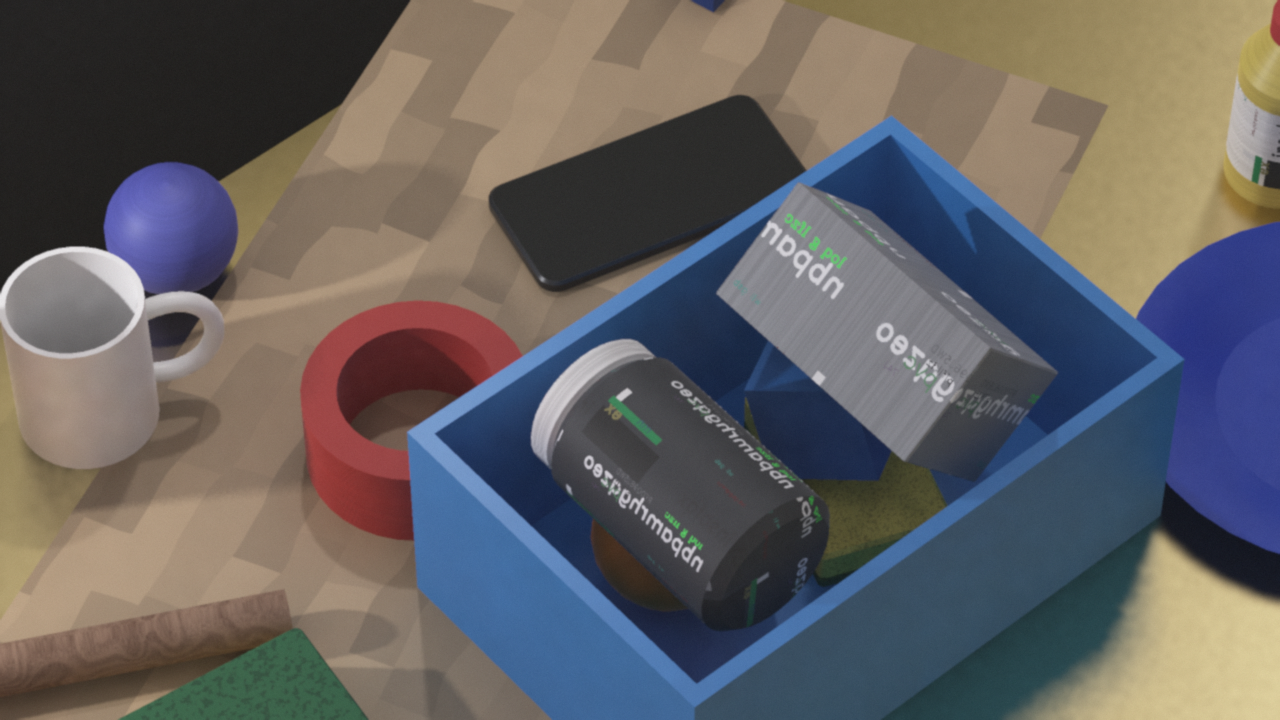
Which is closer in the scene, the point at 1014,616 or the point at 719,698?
the point at 719,698

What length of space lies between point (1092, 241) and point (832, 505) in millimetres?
237

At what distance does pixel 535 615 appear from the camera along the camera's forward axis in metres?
1.996

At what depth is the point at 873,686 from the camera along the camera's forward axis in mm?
2020

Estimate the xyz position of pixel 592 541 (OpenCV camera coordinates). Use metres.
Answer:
(-0.022, 0.085, 2.059)

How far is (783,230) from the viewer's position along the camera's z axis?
2.023 meters

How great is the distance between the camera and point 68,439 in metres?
2.123

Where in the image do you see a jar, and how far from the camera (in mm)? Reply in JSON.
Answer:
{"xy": [680, 485], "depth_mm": 1947}

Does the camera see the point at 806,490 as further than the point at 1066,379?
No

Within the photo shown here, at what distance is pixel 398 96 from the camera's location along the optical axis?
7.532ft

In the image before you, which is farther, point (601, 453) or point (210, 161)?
point (210, 161)

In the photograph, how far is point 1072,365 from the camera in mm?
2096

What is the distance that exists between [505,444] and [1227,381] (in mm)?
374

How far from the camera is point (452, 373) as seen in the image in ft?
7.074

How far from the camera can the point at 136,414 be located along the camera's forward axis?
2.129m

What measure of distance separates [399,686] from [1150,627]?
35.7cm

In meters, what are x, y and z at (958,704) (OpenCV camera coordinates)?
(0.149, 0.161, 2.053)

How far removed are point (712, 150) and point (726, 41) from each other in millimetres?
85

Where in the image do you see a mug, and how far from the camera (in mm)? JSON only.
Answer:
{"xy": [91, 354], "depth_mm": 2076}
